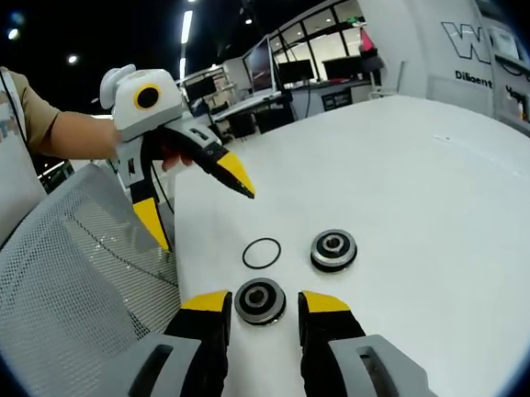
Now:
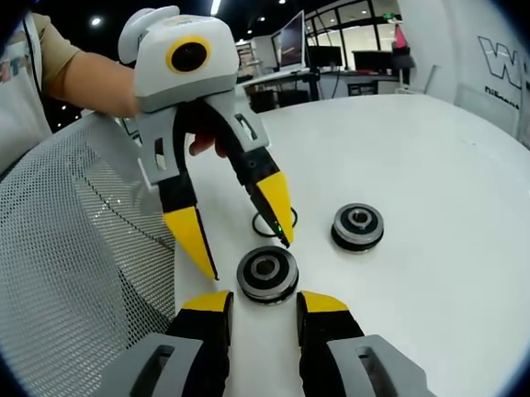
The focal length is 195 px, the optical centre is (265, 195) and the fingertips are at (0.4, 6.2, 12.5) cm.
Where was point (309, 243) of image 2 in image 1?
[292, 269]
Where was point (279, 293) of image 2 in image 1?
[270, 316]
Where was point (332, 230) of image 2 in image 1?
[311, 257]
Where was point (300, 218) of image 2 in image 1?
[283, 250]
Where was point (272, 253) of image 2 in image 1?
[261, 284]
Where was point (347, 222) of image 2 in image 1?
[322, 249]
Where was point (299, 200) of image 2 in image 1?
[281, 230]
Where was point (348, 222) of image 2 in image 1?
[323, 249]
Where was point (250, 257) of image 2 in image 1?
[243, 289]
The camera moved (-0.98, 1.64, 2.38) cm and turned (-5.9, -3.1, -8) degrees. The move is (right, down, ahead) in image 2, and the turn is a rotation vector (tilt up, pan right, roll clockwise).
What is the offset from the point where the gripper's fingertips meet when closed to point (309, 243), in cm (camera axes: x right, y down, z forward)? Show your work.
Match in image 1: (292, 269)
Lens distortion: small
With the camera's turn undone = (292, 269) rotated by (5.9, 3.1, 8) degrees = (293, 251)
Parallax in x = 293 - 309 = -16 px
Pixels from centre = 293 - 265 = 28 px
Depth = (focal length * move right - pixels from centre * move ahead) / parallax = (195 * (-0.98) - 28 * 2.38) / (-16) = (-191.1 - 66.64) / (-16) = -257.74 / (-16) = 16.1 cm
Right of the camera: about 3.8 cm
Down from the camera: about 4.1 cm
Offset = (right, down, depth) - fingertips = (3.8, 4.1, 16.1) - (0.4, 6.2, 12.5) = (3.4, -2.1, 3.6) cm
Is that point where the fingertips would close? no
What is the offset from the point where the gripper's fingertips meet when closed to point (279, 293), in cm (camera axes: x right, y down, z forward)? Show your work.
Match in image 1: (270, 316)
Lens distortion: too large to triangulate
Depth: about 11.0 cm
Right of the camera: about 0.9 cm
Down from the camera: about 6.1 cm
Offset = (right, down, depth) - fingertips = (0.9, 6.1, 11.0) - (0.4, 6.2, 12.5) = (0.5, -0.1, -1.5) cm
Is that point where the fingertips would close? yes
